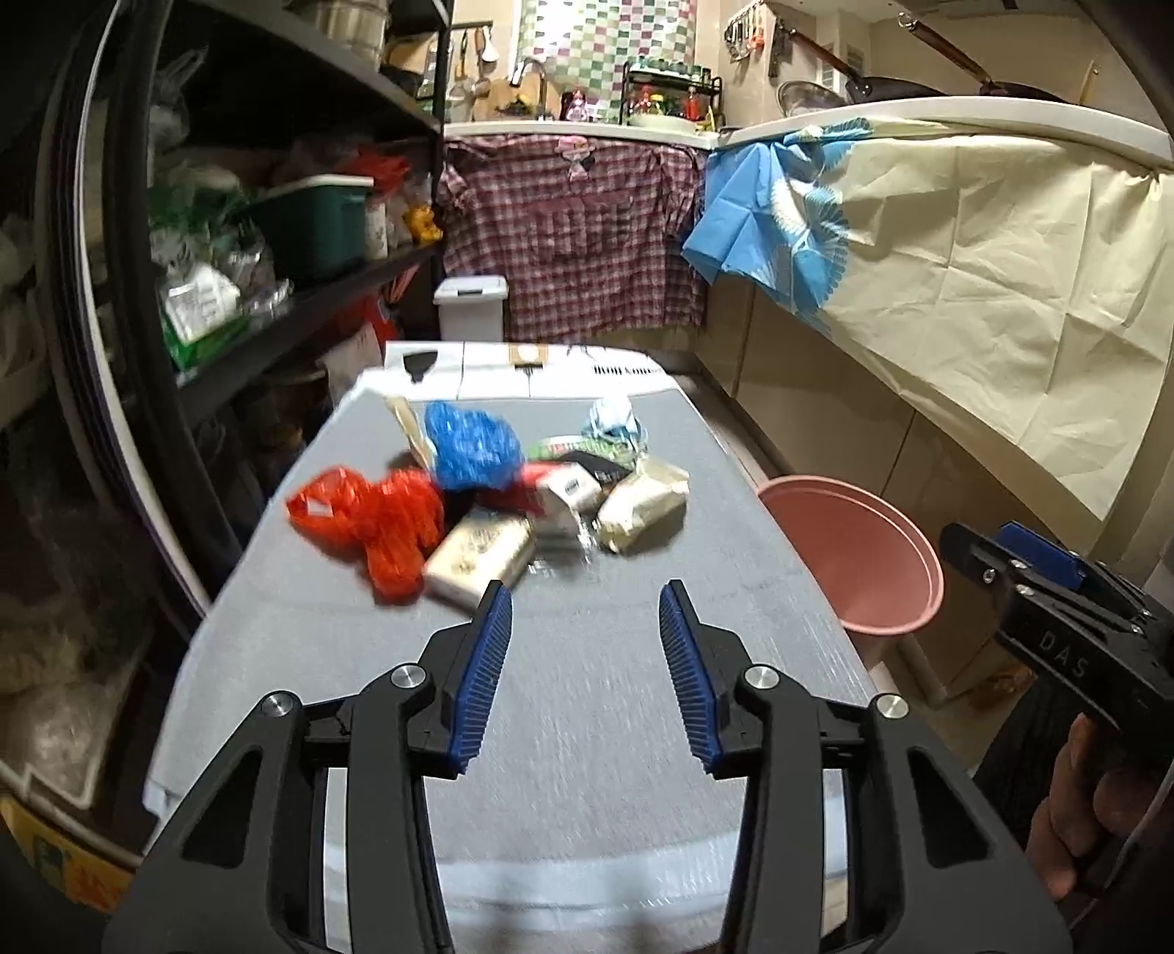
Prompt: Versus the crumpled face mask, is the red plastic bag near (373,525) further right or further left in the image?
Response: left

Prompt: Is the cream wrapper on the right-hand or left-hand side of the red plastic bag near (373,525) in this picture?
Response: right

Prompt: Is the cream wrapper too wide for the jaws at an opening of 0.03 meters? Answer yes or no.
Response: yes

Prompt: Does the tissue pack have to move farther from or closer to the camera to get to the crumpled face mask?
Response: farther

Prompt: To get the small white carton near (569,491) over to the red plastic bag near (373,525), would it have to go right or left in the image?
Response: left

Prompt: From what you can see on screen, is the white board near (529,364) up or down from the tissue pack?
Response: up

